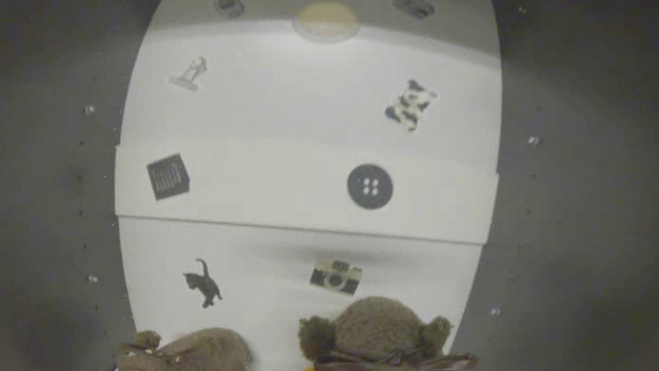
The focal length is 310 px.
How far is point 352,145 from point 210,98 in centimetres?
12.3

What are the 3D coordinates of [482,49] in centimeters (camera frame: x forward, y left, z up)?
(23.9, -14.2, 16.0)

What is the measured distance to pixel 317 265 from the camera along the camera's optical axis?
24.0 cm

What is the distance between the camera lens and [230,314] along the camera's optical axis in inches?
9.33

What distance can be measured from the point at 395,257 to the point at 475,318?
105 millimetres

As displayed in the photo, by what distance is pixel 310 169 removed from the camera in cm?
23.7

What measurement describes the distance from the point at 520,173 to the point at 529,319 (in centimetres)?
13.1

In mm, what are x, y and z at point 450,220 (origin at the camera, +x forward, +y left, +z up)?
(245, -103, -31)

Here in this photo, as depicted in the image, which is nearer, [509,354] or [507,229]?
[509,354]

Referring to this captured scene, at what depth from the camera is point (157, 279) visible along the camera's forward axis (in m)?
0.232

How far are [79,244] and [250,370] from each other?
0.211 m

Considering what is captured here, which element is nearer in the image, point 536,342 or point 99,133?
point 536,342

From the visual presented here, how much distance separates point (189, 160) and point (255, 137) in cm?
5.8

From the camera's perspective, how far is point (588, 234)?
133 millimetres

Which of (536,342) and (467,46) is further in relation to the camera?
(467,46)

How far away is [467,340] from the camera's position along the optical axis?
232mm

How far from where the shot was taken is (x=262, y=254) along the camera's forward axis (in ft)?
0.777

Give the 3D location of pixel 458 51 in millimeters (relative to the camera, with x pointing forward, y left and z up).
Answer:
(239, -115, 149)

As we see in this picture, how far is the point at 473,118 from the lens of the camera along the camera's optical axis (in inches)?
9.54

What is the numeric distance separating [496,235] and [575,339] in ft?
0.437

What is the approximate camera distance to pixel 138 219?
22.9cm
